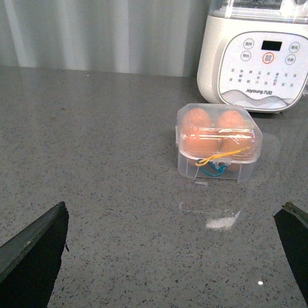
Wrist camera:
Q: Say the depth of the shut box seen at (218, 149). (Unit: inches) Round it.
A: It's roughly 12 inches from the lens.
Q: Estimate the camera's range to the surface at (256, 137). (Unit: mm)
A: Roughly 291 millimeters from the viewpoint.
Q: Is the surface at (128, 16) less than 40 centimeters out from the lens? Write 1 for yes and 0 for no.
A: 0
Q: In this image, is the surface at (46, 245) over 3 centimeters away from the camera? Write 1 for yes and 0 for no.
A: 1
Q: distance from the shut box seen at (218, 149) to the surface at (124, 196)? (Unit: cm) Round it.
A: It comes to 12 centimeters.
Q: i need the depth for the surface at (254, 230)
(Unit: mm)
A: The surface at (254, 230) sits about 251 millimeters away.
